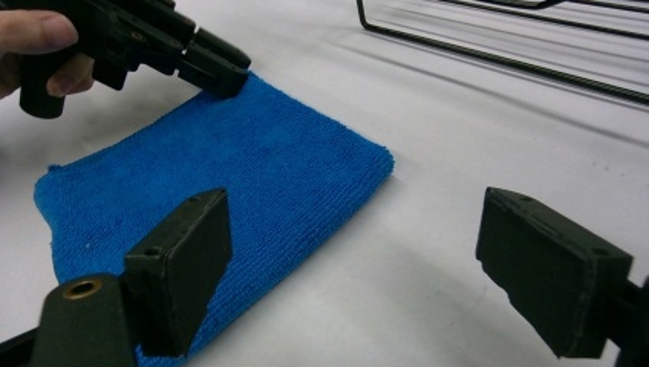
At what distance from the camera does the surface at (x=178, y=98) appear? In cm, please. Estimated at 25.7 cm.
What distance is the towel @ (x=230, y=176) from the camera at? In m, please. It's about 0.184 m away.
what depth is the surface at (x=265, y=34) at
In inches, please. The camera is 11.2 in from the surface at (x=265, y=34).
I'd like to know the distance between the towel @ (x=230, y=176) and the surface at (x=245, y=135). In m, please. 0.031 m or so.
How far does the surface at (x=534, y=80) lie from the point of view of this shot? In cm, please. Roughly 18.7 cm.
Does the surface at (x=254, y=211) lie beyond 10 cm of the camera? yes
